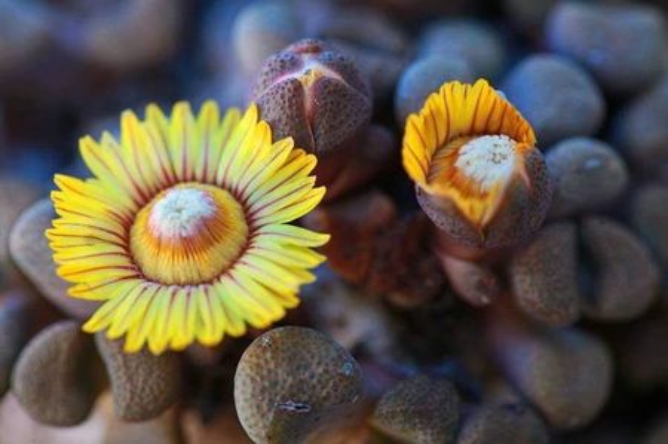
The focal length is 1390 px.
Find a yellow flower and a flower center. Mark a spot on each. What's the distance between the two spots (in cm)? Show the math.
Yellow flower: pixel (186, 227), depth ≈ 8.5 cm
Flower center: pixel (189, 235), depth ≈ 8.5 cm
Difference across the image ≈ 0.0 cm
Depth difference = 8.5 - 8.5 = 0.0 cm
Total distance = sqrt(difference across the image^2 + depth difference^2) = sqrt(0.0^2 + 0.0^2) = 0.0 cm
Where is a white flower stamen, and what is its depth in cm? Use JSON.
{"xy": [181, 213], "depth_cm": 8.6}
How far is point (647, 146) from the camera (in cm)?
10.6
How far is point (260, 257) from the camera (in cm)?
8.4
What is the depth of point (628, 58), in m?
0.11
